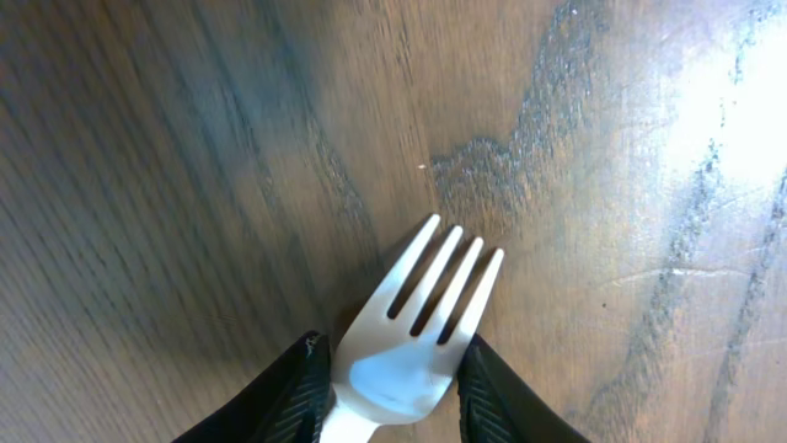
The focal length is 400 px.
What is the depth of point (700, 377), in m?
0.088
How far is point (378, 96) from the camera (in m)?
0.078
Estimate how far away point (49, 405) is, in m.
0.130
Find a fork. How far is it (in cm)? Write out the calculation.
Position in the image: (391, 367)
Edge pixels: (358, 316), (455, 371)
Size in pixels = sqrt((455 - 358)^2 + (371 - 316)^2) = 112 px
Real size: about 2.5 cm
Distance from the camera = focal length * real size / size in pixels = 400 * 2.5 / 112 = 8.9 cm
